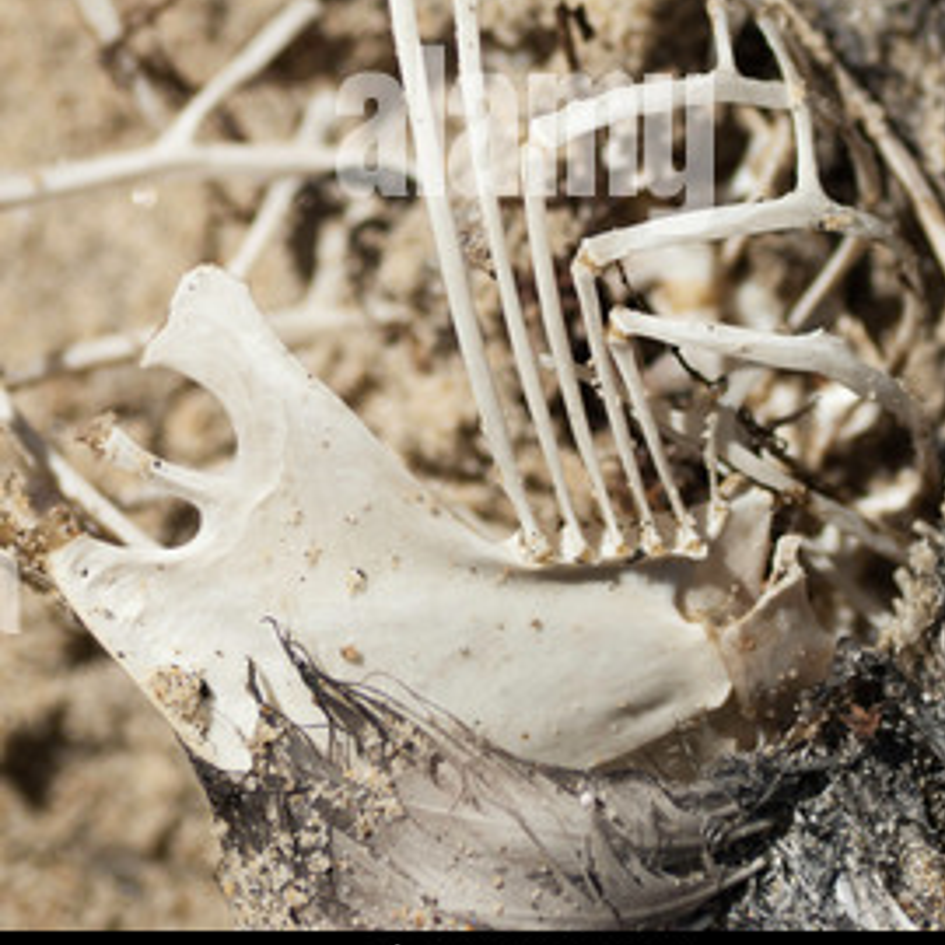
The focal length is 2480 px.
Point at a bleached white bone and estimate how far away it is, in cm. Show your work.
Position in the image: (404, 586)
Endpoints: (82, 537), (810, 677)
Span in pixels = √((810 − 82)² + (677 − 537)²) = 741 px
Real span ≈ 7.4 cm
Distance = focal length × real span / span in pixels = 2480 × 7.4 / 741 = 24.8 cm
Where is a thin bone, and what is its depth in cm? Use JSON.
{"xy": [435, 169], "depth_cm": 23.2}
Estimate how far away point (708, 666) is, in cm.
25.7
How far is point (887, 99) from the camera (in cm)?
30.0
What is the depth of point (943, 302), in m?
0.30
